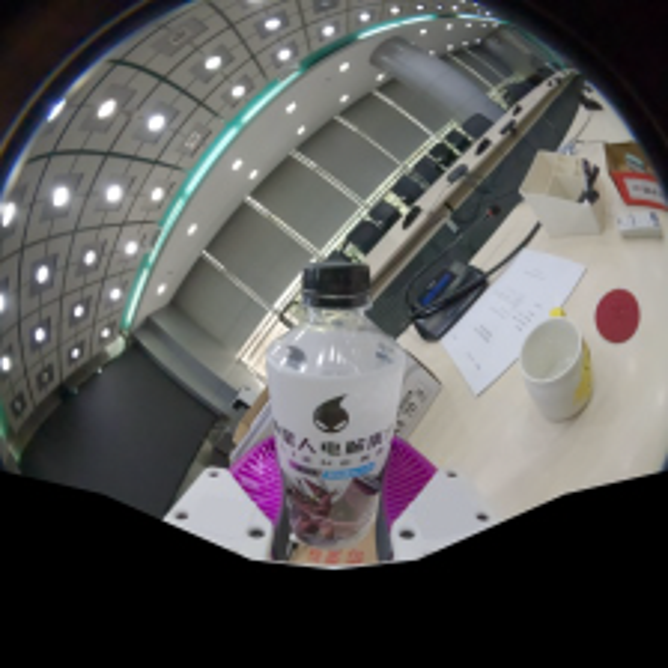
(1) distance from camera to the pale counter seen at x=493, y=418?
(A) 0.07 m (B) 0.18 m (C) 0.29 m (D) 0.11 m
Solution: C
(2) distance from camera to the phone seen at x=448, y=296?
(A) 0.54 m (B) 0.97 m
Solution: A
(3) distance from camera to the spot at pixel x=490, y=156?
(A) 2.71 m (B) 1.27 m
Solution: B
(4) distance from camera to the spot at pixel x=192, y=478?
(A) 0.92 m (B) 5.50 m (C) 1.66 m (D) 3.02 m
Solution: D
